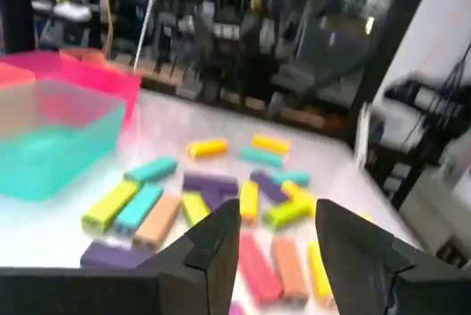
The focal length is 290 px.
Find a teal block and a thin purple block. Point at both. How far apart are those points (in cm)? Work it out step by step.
Teal block: at (252, 154), depth: about 51.4 cm
Thin purple block: at (198, 181), depth: about 38.8 cm
Gap in the image plane: about 8.4 cm
Depth gap = 51.4 - 38.8 = 12.6 cm
Straight-line distance = sqrt(gap in the image plane^2 + depth gap^2) = sqrt(8.4^2 + 12.6^2) = 15.1 cm
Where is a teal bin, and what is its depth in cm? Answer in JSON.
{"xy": [38, 127], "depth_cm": 41.7}
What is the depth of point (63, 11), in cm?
182.7
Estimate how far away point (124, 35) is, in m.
3.02
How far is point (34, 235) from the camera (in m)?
0.26
